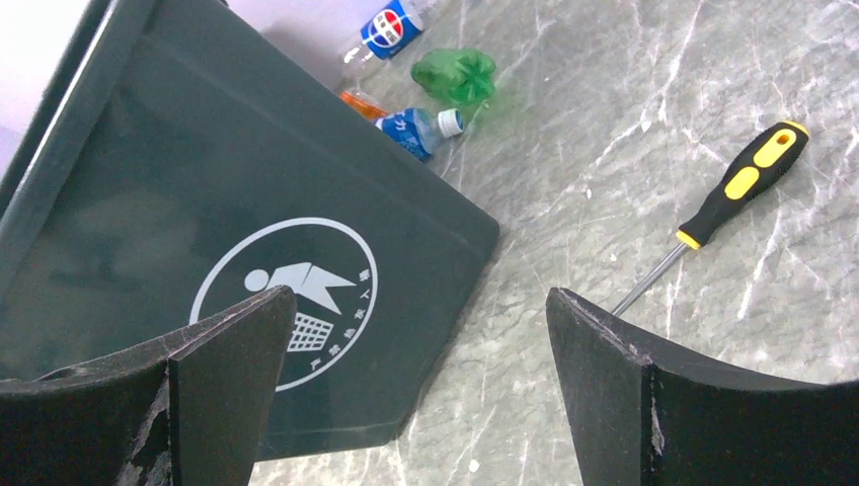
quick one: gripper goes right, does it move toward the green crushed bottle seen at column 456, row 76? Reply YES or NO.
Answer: YES
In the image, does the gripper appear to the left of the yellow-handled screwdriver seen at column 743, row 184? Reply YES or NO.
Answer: YES
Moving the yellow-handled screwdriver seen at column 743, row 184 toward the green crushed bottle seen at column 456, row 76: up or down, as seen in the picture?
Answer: up
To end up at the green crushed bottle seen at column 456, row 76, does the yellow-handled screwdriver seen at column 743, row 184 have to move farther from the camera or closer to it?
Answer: farther
